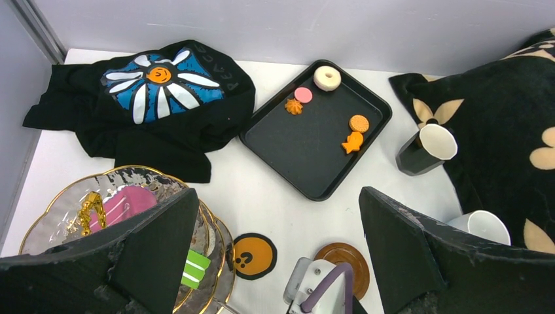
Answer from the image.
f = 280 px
Prompt: Can I get the width of the black tray @ (295,142)?
A. 23.9 cm B. 12.8 cm
Response: A. 23.9 cm

Prompt: Does the blue-white flower @ (160,86) stretch wider than 40 cm?
A. No B. Yes
Response: A. No

Prompt: In three-dimensional space, how far apart are the small round orange toy pastry @ (359,123) and the blue-white flower @ (160,86)?
A. 168.9 cm B. 86.5 cm C. 44.3 cm D. 329.8 cm
Response: C. 44.3 cm

Prompt: Please report the distance between the lens and the orange fish @ (351,145).
A. 34.8 cm B. 18.7 cm C. 64.8 cm
Response: C. 64.8 cm

Prompt: Do you think the blue-white flower @ (160,86) or the pink pastry @ (303,94) is closer to the camera?
A. the pink pastry B. the blue-white flower
Response: B. the blue-white flower

